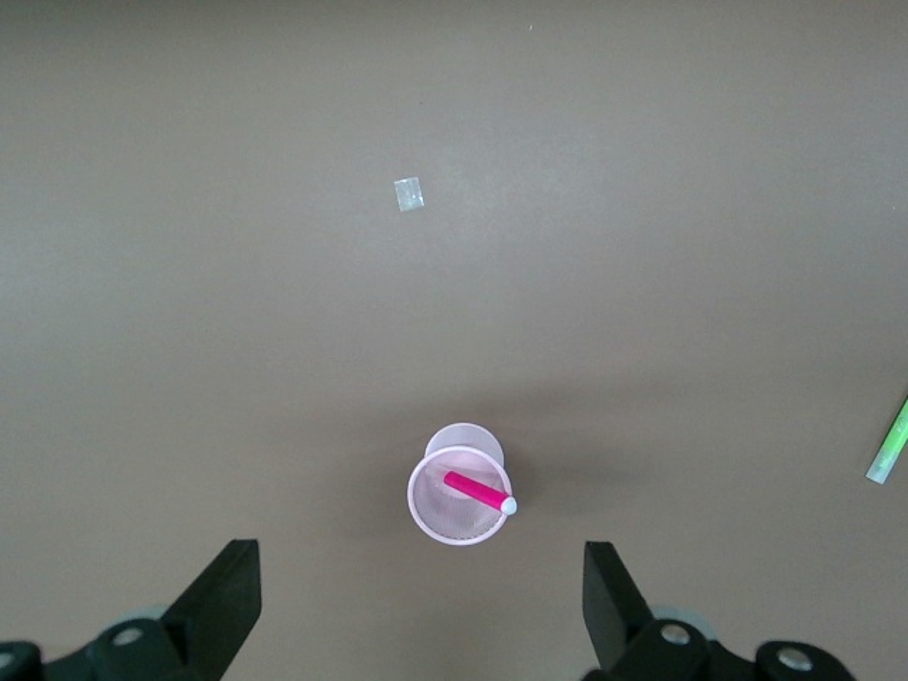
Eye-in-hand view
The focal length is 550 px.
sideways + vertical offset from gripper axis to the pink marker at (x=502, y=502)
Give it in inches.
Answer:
1.9 in to the right; 3.7 in down
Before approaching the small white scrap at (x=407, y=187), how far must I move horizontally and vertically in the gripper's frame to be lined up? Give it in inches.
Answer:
1.6 in to the left; 7.3 in up
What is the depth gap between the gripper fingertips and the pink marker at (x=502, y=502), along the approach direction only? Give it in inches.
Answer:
11.3 in
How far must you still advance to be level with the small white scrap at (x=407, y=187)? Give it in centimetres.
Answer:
39.5 cm
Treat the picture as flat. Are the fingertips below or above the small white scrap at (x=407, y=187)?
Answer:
below
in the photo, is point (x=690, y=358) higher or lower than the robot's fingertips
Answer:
higher
